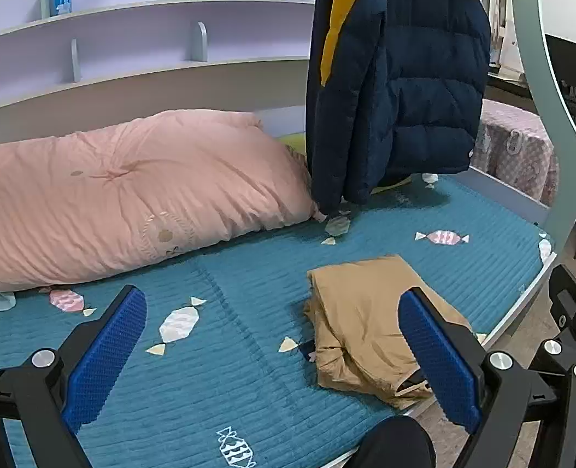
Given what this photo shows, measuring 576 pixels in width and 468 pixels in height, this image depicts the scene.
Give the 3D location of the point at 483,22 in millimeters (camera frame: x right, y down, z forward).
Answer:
(551, -558, 669)

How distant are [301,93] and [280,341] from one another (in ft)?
3.738

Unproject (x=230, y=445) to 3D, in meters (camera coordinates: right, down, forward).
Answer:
(-0.083, 0.329, 0.439)

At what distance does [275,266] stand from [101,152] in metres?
0.564

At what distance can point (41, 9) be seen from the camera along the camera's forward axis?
645 mm

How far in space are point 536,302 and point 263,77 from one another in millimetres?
1578

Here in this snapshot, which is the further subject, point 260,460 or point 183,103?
point 183,103

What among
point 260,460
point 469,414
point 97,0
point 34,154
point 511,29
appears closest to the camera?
point 469,414

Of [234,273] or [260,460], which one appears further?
[234,273]

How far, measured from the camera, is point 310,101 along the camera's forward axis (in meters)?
0.791

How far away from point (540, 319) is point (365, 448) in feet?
3.967

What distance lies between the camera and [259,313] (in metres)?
0.674

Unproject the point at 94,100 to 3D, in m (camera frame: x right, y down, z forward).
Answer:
(-0.675, -0.450, 0.963)

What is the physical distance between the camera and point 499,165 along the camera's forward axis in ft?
3.336

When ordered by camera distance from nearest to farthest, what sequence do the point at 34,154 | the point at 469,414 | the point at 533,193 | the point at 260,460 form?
the point at 469,414
the point at 260,460
the point at 34,154
the point at 533,193

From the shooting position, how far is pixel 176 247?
0.741 meters

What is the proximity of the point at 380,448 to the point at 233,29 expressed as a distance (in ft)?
4.415

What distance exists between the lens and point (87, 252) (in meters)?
0.640

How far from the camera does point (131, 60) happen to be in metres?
0.985

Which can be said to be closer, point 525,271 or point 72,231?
point 72,231

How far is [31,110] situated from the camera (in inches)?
33.42

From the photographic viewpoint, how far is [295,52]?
1284 mm

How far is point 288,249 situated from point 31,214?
63.3 centimetres
